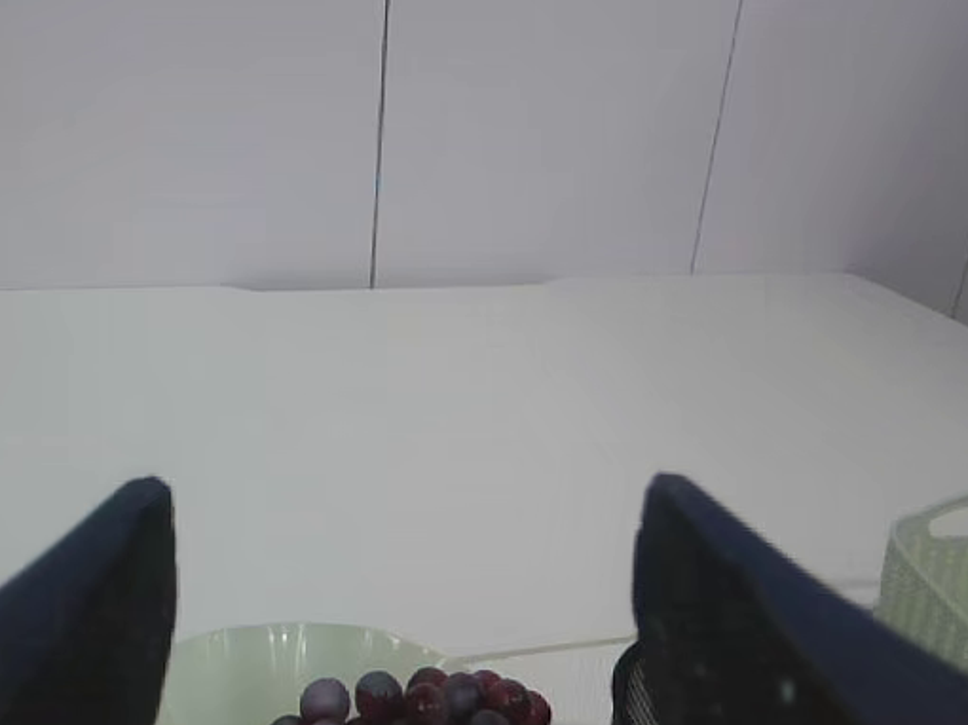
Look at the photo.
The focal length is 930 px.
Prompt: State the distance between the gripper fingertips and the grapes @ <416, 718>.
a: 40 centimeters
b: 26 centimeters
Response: b

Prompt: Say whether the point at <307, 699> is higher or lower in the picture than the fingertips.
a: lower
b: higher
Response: a

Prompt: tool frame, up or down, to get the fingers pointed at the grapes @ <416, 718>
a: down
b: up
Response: a

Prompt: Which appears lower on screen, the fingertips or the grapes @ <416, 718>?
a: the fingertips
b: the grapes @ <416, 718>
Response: b

